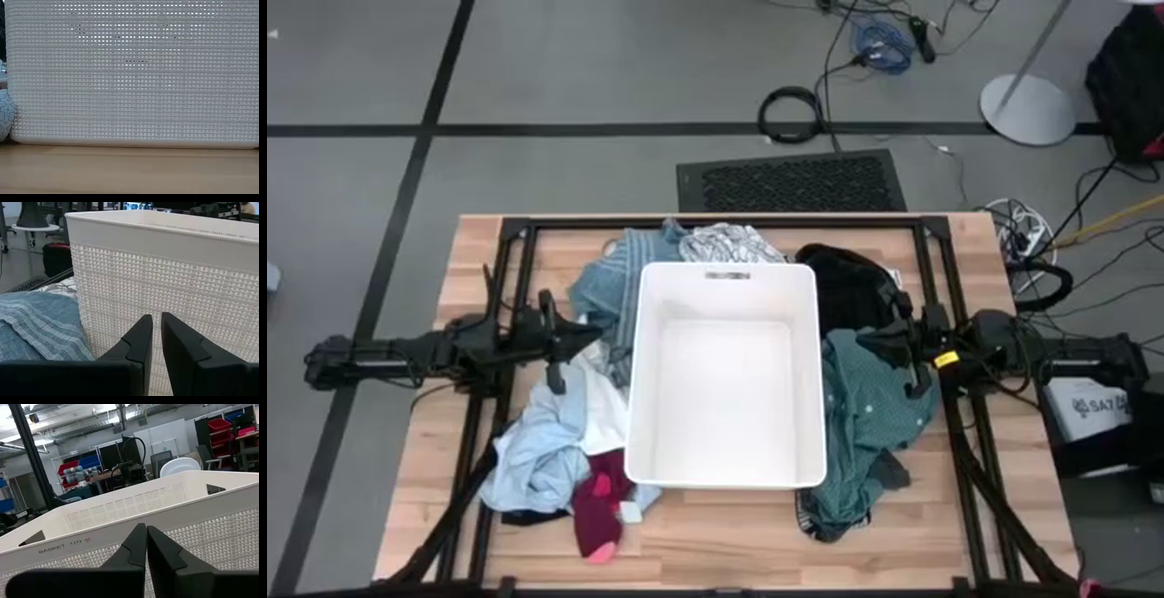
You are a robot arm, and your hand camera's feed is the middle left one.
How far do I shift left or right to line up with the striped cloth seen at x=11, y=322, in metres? 0.128 to the left
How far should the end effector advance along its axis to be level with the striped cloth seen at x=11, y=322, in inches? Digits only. 2.3
